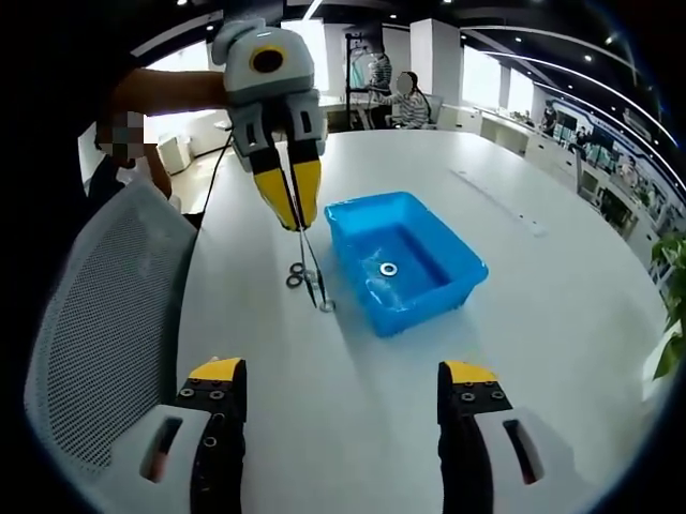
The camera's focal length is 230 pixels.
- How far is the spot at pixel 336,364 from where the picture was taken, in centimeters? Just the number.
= 18.5
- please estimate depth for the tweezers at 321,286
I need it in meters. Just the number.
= 0.249
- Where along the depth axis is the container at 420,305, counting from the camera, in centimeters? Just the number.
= 17.0
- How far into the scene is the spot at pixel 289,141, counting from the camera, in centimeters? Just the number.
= 15.6
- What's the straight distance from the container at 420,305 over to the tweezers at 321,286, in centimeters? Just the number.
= 11.7
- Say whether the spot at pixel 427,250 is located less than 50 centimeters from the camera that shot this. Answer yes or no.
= Yes.
